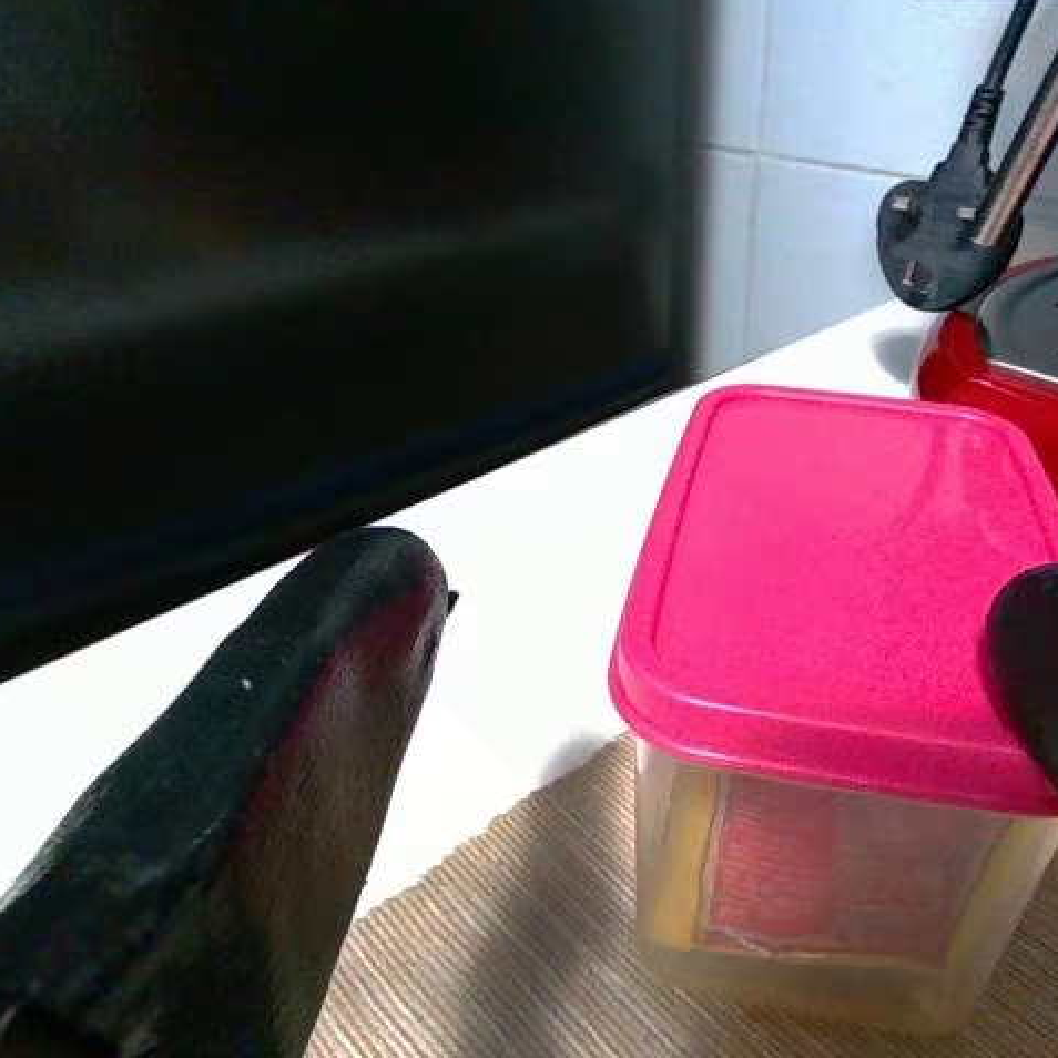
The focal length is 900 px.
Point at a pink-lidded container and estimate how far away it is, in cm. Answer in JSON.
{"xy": [855, 826], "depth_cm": 11.0}
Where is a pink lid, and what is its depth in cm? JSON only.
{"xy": [835, 542], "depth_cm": 13.4}
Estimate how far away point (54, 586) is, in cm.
33.0
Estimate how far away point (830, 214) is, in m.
0.507
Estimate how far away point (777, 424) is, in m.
0.166
